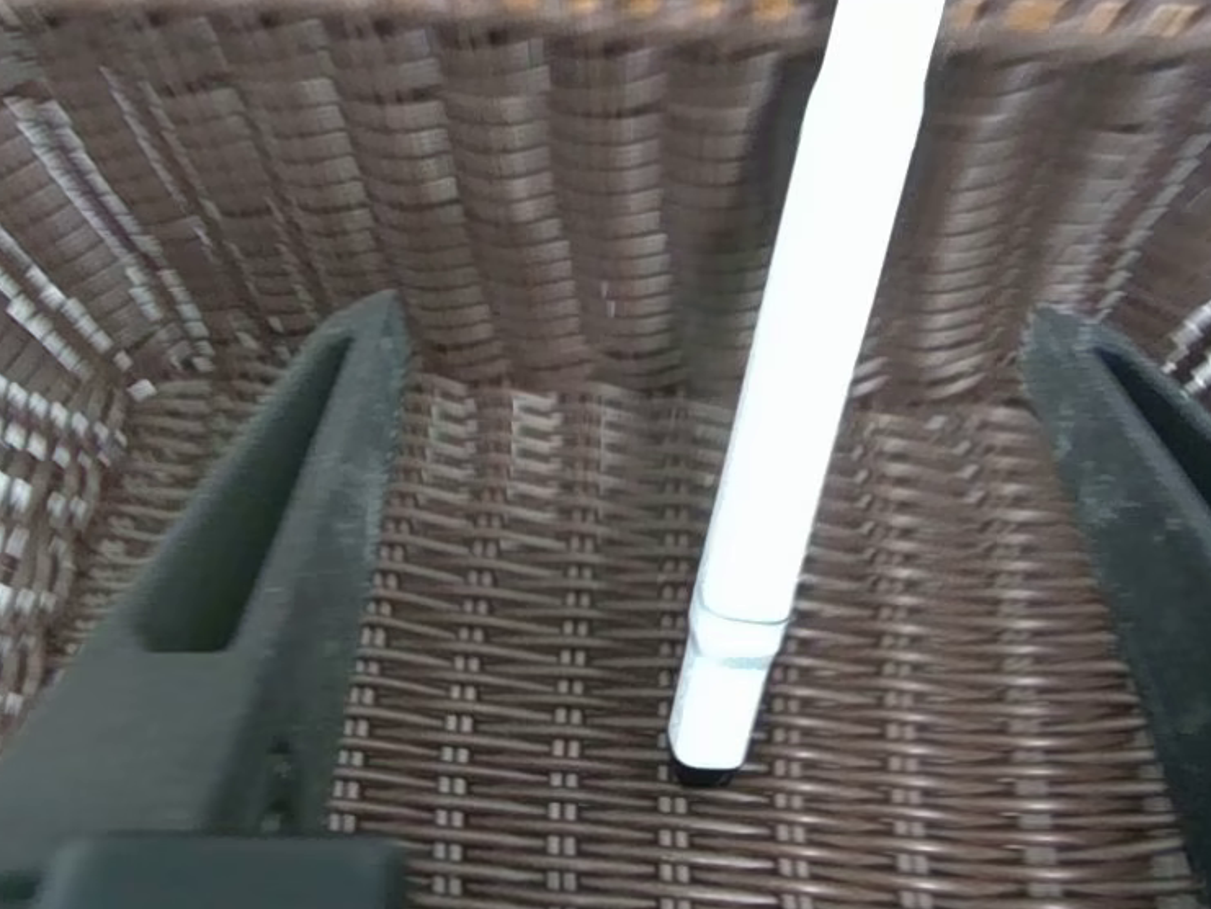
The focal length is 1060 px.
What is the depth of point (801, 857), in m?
0.193
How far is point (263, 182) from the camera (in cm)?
21.1
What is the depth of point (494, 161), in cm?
19.9
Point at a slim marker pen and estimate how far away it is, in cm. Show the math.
Pixel: (803, 326)
Opposite edges: (756, 326), (856, 349)
Size in the image = √((856 − 756)² + (349 − 326)²) = 103 px
True size ≈ 1.6 cm
Distance from the camera = focal length × true size / size in the image = 1060 × 1.6 / 103 = 16.5 cm
